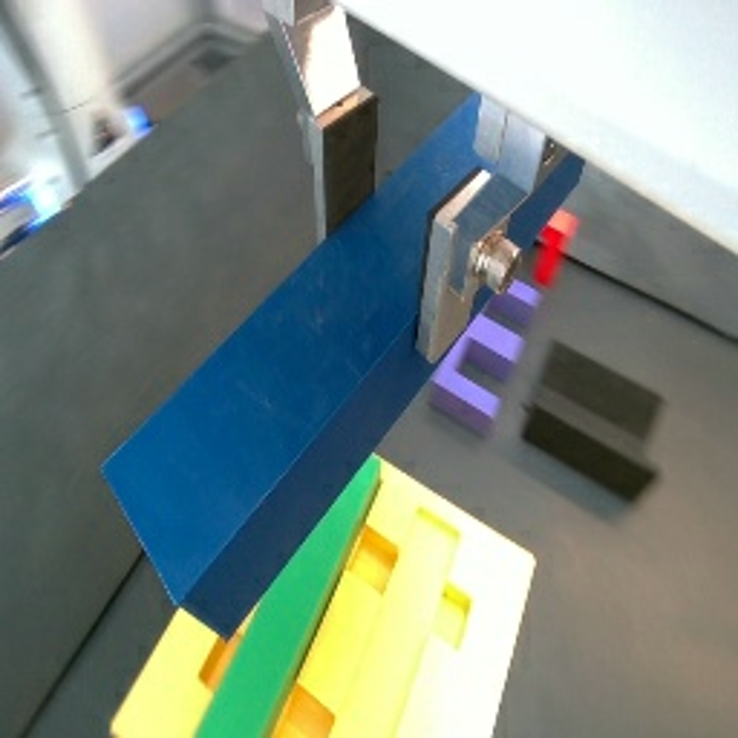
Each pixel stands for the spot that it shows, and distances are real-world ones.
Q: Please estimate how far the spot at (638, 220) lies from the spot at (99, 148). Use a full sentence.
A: Going straight from the spot at (638, 220) to the spot at (99, 148) covers 65.2 cm.
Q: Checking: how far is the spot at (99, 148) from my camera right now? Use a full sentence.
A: The picture puts the spot at (99, 148) at a depth of 51.1 cm.
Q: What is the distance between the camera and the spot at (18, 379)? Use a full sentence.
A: The spot at (18, 379) lies at roughly 35.2 cm from the camera.
